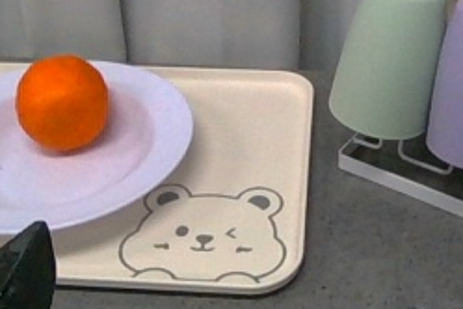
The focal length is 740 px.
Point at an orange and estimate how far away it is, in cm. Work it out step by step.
Pixel: (62, 101)
Opposite edges: (62, 54), (62, 151)
Size in pixels = 151 − 54 = 97 px
Real size ≈ 7.9 cm
Distance from the camera = focal length × real size ÷ size in pixels = 740 × 7.9 ÷ 97 = 60.3 cm
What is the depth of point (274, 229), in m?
0.538
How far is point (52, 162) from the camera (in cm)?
60.9
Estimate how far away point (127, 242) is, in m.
0.529
